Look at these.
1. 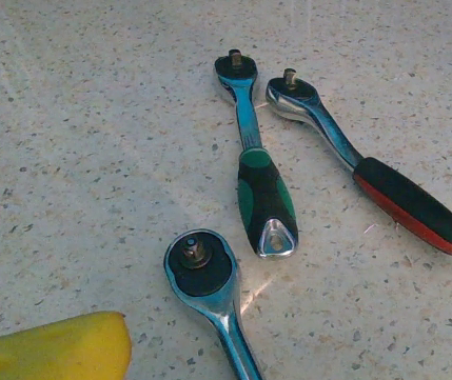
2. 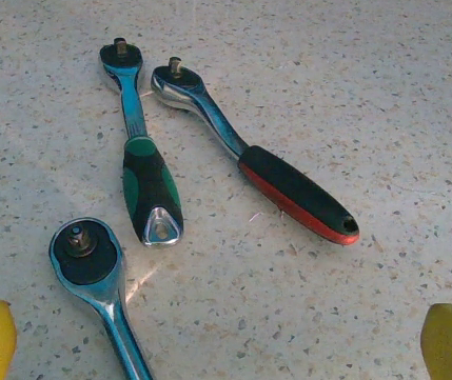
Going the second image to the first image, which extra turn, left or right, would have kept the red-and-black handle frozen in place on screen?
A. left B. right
B.
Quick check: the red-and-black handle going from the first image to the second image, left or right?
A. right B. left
B.
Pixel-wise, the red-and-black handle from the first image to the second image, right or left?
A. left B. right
A.
